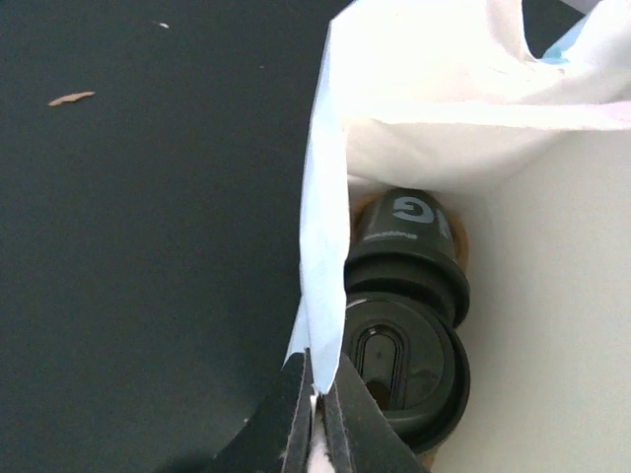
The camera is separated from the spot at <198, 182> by 35.7 cm.
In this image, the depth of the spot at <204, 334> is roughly 32.2 cm.
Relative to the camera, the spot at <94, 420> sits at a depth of 29.9 cm.
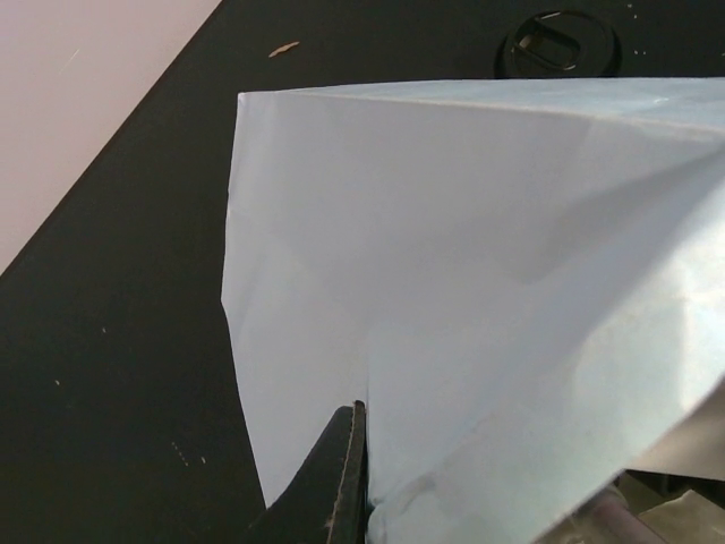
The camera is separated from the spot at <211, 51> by 58.1 cm.
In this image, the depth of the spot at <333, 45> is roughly 52.1 cm.
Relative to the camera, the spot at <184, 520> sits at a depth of 43.7 cm.
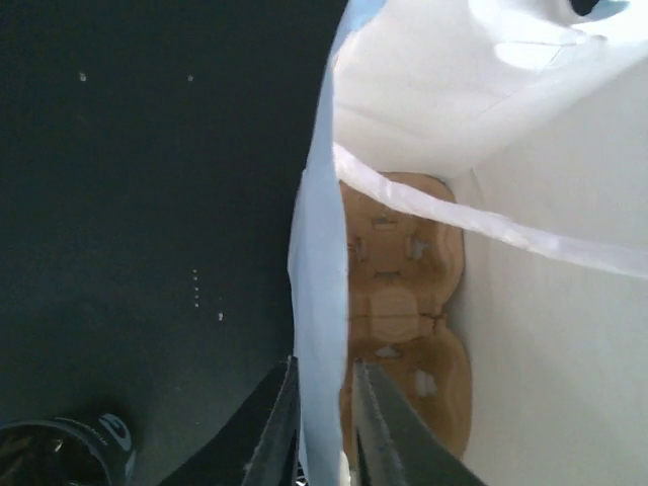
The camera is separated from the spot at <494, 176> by 24.5 cm.
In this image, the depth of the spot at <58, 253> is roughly 30.0 cm.
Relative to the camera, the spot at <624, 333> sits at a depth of 16.8 cm.
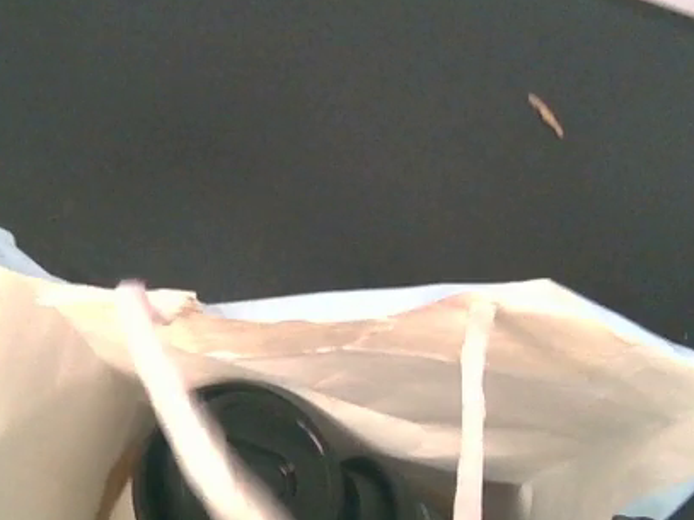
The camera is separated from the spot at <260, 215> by 46.4 cm.
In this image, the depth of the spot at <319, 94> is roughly 51.5 cm.
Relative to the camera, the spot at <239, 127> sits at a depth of 49.6 cm.
